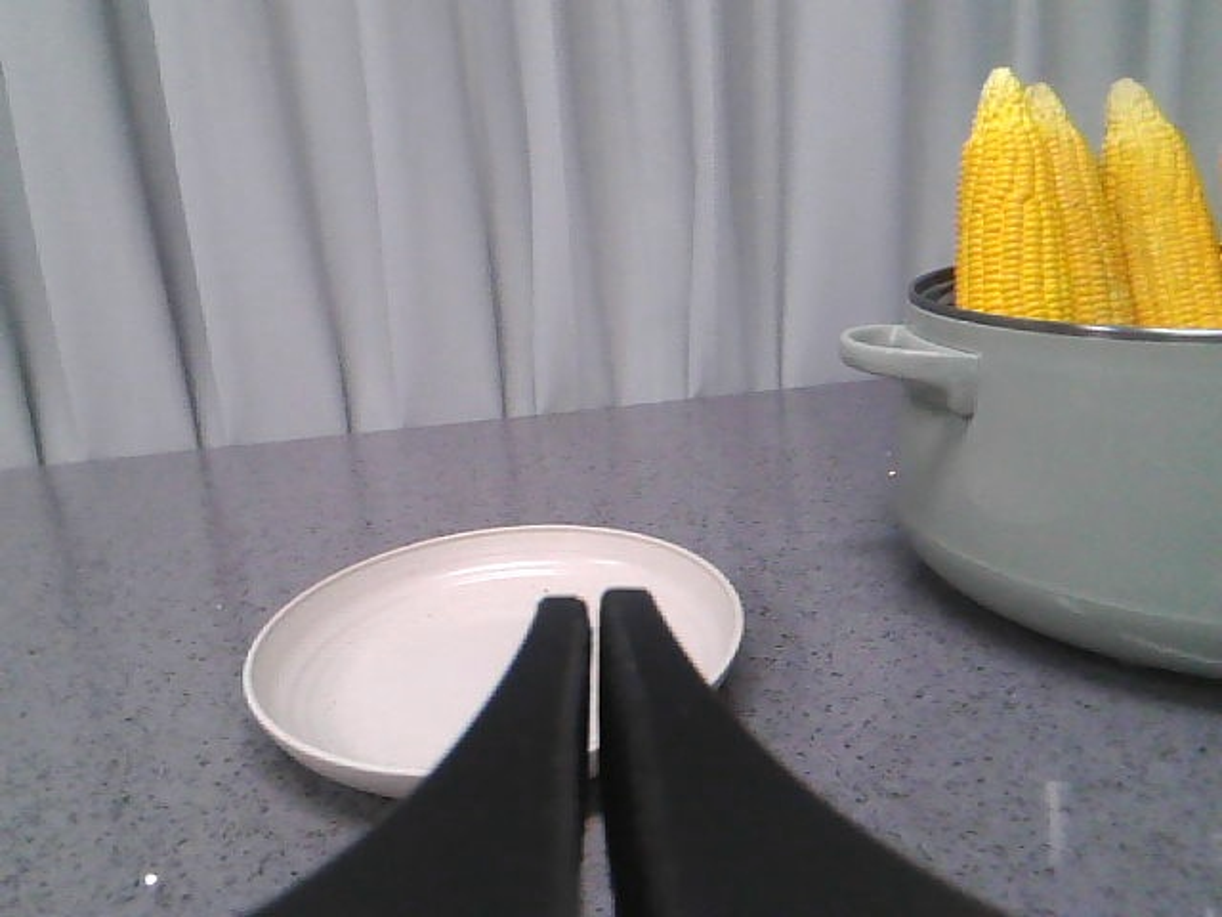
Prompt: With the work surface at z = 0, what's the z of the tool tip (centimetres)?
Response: 14.6

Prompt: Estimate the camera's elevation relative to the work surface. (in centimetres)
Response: 20.7

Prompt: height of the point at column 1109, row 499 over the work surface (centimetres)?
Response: 7.7

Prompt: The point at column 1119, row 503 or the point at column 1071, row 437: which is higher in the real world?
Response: point at column 1071, row 437

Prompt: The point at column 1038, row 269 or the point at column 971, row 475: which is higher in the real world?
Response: point at column 1038, row 269

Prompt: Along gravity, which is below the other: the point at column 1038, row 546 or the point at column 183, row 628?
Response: point at column 183, row 628

